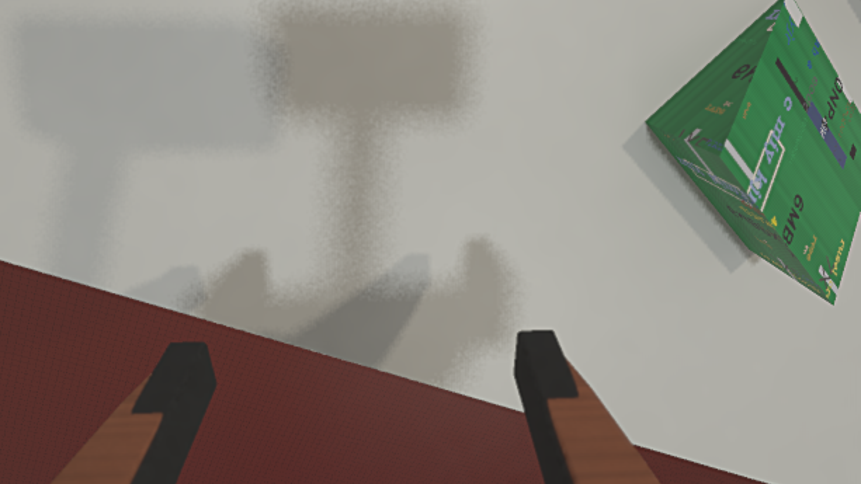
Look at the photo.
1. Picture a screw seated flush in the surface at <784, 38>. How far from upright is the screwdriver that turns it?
around 35°
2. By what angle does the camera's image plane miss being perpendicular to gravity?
around 28°
